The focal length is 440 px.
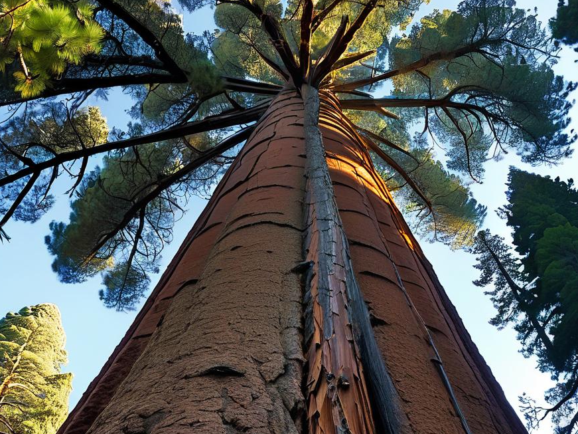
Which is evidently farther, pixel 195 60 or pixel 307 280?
pixel 195 60

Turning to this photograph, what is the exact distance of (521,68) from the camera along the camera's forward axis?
533cm

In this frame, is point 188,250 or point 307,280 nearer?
point 307,280

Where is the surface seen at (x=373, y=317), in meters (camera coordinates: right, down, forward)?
(0.23, 0.27, 1.17)

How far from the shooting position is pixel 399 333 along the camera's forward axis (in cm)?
115

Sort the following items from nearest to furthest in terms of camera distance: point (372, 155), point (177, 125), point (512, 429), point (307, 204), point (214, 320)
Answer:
point (214, 320) → point (512, 429) → point (307, 204) → point (177, 125) → point (372, 155)

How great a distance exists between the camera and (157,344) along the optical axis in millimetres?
1082

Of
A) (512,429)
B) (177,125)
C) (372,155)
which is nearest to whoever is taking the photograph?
(512,429)

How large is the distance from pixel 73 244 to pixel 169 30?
2511mm

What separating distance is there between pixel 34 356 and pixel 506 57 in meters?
10.9

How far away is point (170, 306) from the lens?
4.45 ft

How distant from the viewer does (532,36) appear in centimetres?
526

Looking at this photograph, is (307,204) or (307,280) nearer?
(307,280)

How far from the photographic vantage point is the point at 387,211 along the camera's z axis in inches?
93.1

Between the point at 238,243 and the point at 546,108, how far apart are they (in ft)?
17.2

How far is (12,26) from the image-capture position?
76.9 inches

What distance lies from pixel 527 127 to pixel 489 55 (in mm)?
1053

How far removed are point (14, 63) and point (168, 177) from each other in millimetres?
1824

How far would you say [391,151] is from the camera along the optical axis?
724cm

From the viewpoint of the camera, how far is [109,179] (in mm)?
5038

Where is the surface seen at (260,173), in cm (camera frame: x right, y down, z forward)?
(-13, -20, 204)

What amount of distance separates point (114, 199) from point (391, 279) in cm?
393

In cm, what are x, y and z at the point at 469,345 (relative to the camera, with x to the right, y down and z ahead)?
(70, 50, 167)
